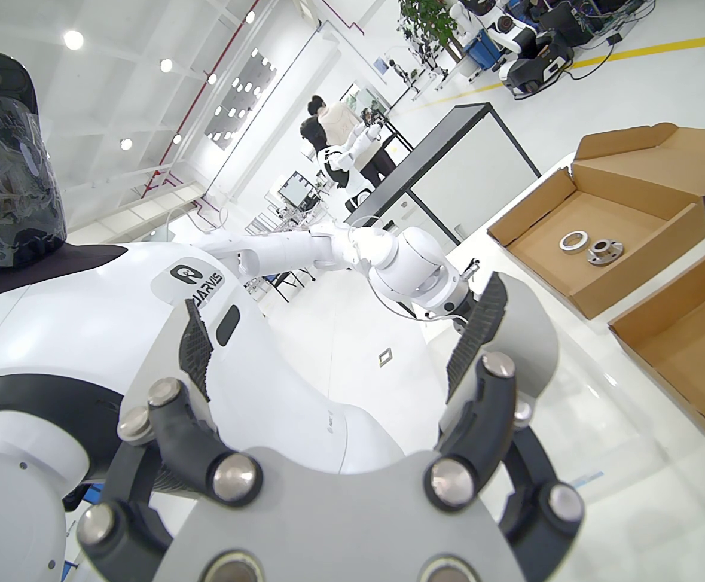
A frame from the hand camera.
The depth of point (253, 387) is 35.4 centimeters.
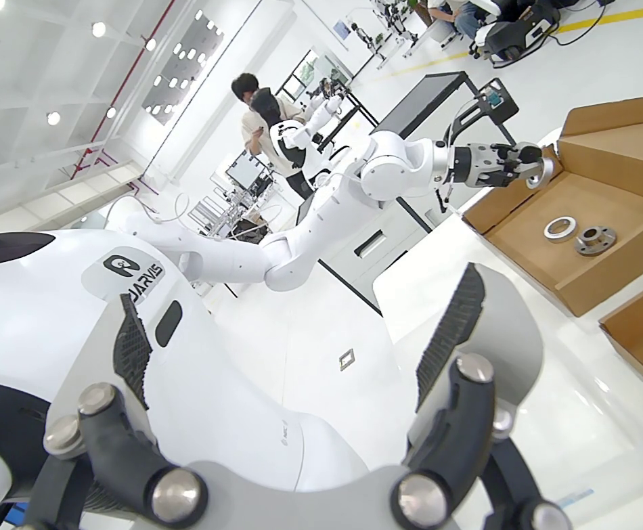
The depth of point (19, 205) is 435.1 centimeters.
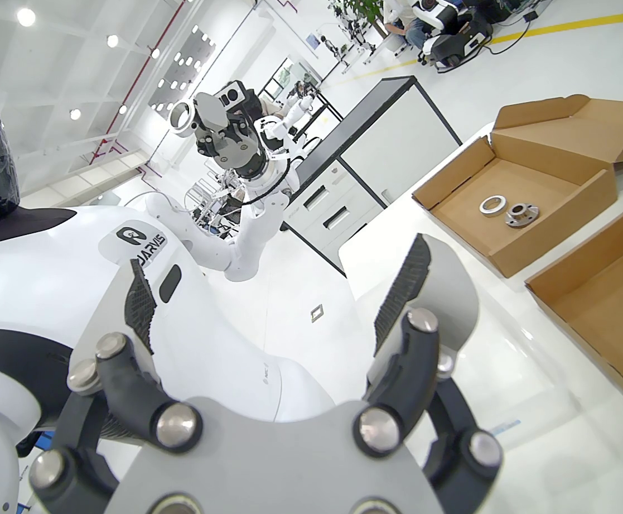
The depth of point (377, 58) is 415.5 centimeters.
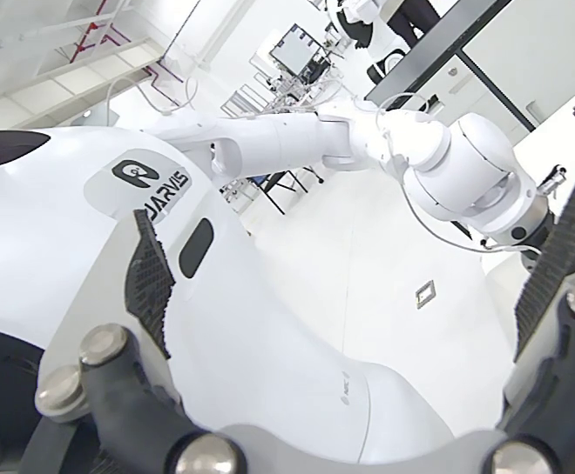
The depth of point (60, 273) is 29.8 centimeters.
